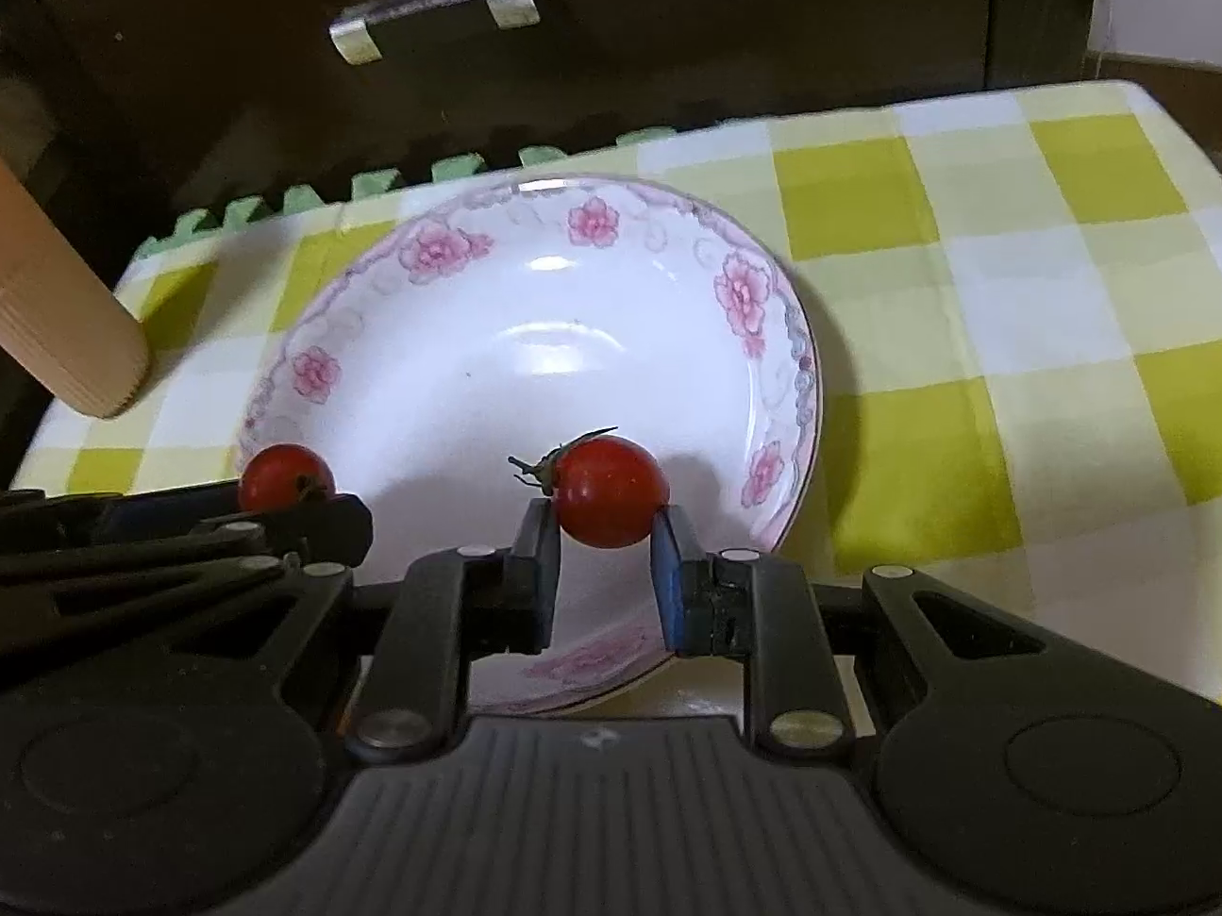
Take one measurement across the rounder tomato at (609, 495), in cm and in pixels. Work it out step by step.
Actual span ~ 2.4 cm
Edge pixels: (567, 443), (644, 537)
Span in pixels = sqrt((644 - 567)**2 + (537 - 443)**2) = 122 px
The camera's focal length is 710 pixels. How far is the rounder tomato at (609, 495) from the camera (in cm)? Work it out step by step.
Depth = focal length * actual span / span in pixels = 710 * 2.4 / 122 = 14.0 cm
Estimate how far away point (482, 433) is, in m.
0.223
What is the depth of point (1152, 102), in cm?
22.1
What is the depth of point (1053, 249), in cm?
20.7
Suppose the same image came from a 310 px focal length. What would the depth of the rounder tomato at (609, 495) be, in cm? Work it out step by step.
Depth = focal length * actual span / span in pixels = 310 * 2.4 / 122 = 6.1 cm
